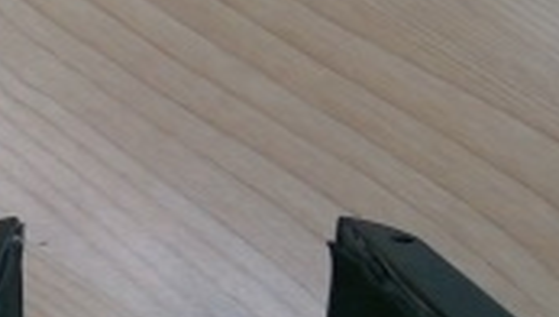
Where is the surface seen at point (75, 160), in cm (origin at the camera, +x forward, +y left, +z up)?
(14.4, 4.3, 0.0)

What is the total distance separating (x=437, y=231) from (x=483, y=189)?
0.55 inches

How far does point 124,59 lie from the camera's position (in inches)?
6.22

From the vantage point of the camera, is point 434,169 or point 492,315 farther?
point 434,169

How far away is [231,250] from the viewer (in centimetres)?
13.9

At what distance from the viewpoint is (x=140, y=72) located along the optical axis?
0.515 ft

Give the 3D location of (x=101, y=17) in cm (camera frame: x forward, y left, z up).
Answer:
(16.3, 4.2, 3.3)

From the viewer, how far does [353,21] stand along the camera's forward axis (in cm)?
17.2

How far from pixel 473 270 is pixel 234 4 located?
0.08m

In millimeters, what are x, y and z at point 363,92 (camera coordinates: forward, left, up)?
(162, -17, 14)

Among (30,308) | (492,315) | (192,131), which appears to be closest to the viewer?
(492,315)

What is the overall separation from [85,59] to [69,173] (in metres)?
0.03

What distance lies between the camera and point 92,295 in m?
0.13

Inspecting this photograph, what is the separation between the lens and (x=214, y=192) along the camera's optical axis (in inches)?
5.72

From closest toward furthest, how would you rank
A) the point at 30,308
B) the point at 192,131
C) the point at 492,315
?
1. the point at 492,315
2. the point at 30,308
3. the point at 192,131

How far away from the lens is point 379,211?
0.488 feet

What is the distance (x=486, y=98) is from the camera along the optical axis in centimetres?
16.6

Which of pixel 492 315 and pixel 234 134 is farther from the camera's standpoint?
pixel 234 134

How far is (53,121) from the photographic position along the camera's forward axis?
14.8 cm

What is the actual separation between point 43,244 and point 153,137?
0.108 feet

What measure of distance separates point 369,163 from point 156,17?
59mm

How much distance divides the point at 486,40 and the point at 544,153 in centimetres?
3.0
